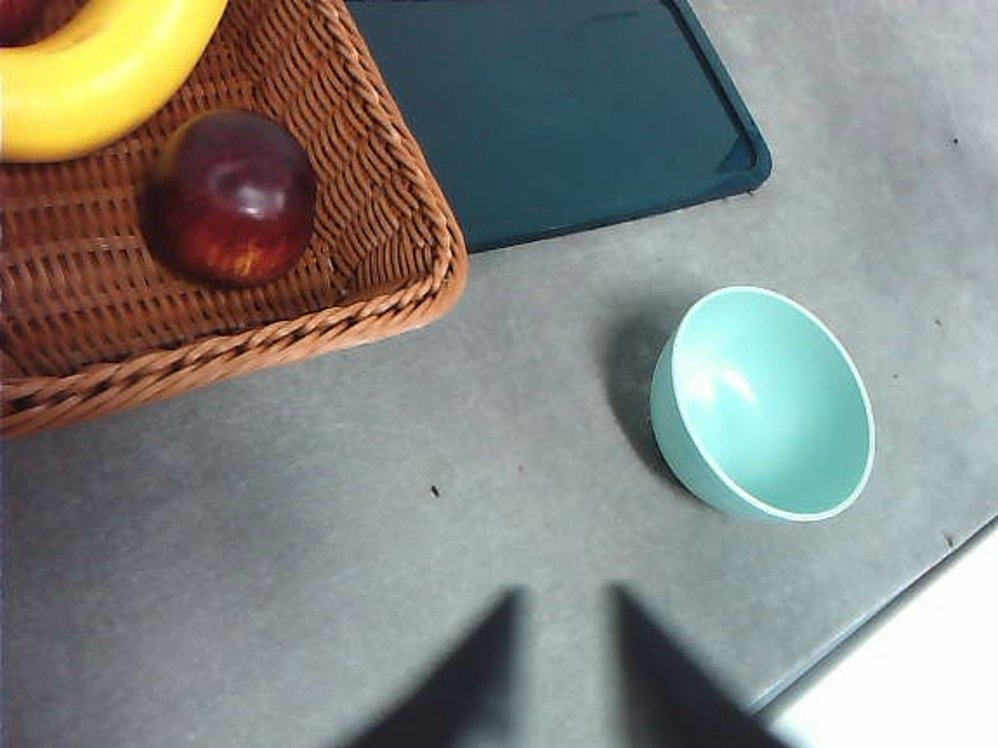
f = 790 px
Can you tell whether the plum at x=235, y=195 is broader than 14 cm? nope
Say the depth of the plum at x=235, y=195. 27.6 cm
